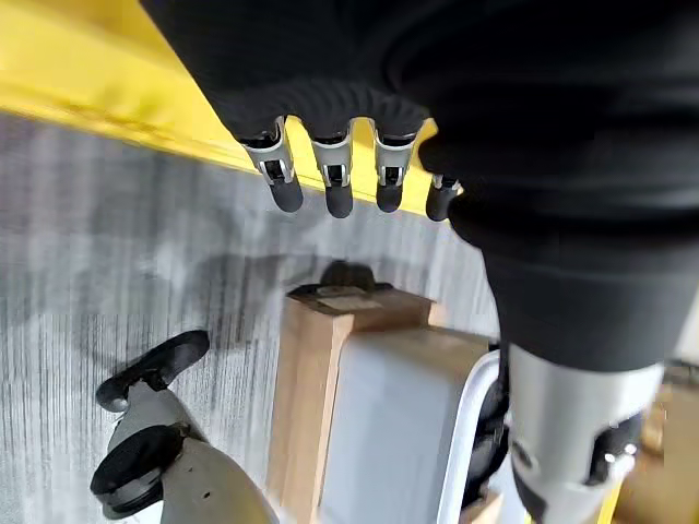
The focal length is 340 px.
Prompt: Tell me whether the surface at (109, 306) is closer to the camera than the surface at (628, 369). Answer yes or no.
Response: No

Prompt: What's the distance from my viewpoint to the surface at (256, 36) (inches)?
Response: About 2.6 in from the camera.

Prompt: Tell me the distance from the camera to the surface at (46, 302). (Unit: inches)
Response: Its depth is about 19.1 in.

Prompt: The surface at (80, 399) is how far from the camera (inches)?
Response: Close to 21.1 in.

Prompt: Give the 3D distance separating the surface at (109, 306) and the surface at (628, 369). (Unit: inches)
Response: Somewhere around 25.2 in.

